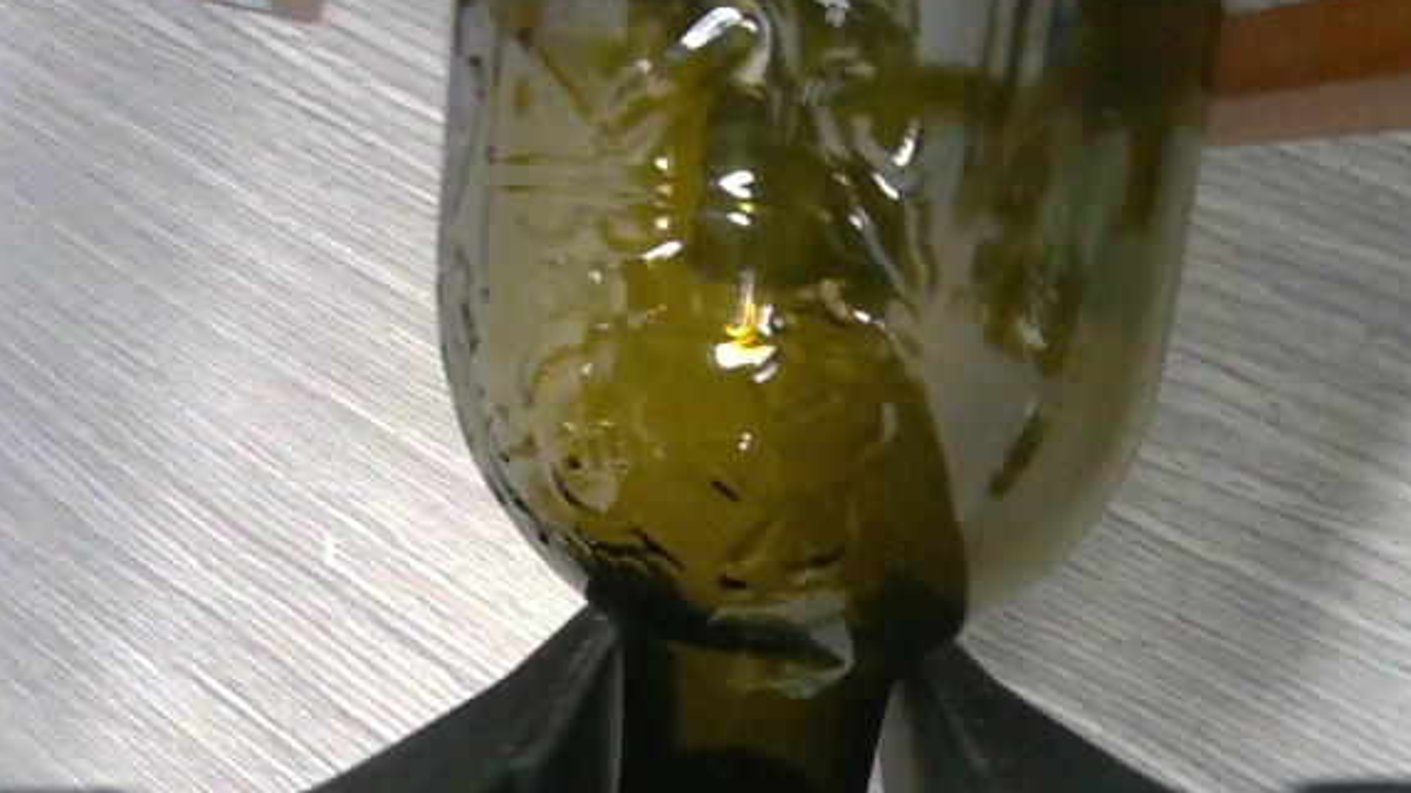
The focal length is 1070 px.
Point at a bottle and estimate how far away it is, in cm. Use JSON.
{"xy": [826, 117], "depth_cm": 8.5}
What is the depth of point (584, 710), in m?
0.104
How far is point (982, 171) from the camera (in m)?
0.087
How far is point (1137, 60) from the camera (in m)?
0.088
